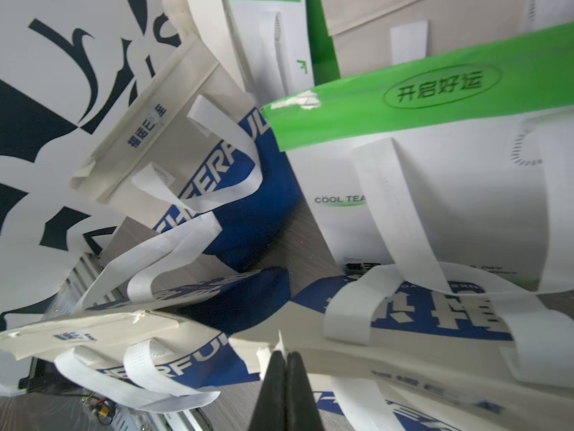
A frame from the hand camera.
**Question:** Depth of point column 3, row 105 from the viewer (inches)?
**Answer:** Approximately 19.0 inches.

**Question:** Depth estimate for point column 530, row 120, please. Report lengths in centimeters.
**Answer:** Maybe 11.7 centimeters.

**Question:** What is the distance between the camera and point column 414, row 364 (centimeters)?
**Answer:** That's 10.9 centimeters.

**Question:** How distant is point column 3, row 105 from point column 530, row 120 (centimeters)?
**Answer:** I'd say 74.5 centimeters.

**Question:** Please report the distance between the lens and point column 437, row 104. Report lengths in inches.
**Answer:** Close to 5.1 inches.

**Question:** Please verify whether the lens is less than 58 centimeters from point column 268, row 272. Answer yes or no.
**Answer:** yes

